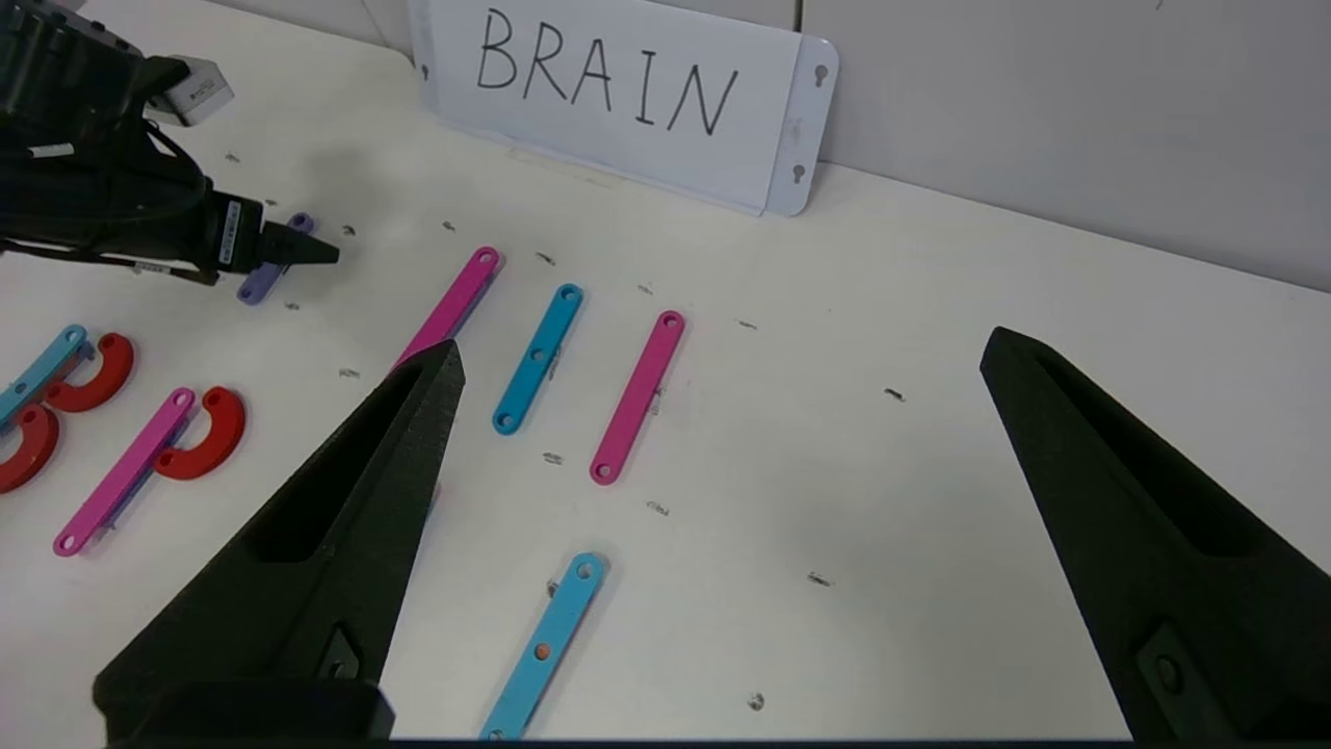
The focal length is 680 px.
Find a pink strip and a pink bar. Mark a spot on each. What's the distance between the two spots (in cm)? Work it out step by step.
Pink strip: pixel (635, 402), depth ≈ 44.3 cm
Pink bar: pixel (441, 326), depth ≈ 48.3 cm
Offset in the image plane ≈ 15.0 cm
Depth offset = 48.3 - 44.3 = 4.0 cm
Straight-line distance = √(offset in the image plane² + depth offset²) = √(15.0² + 4.0²) = 15.5 cm
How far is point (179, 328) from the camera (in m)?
0.522
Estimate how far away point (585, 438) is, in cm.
44.4
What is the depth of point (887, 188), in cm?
49.8
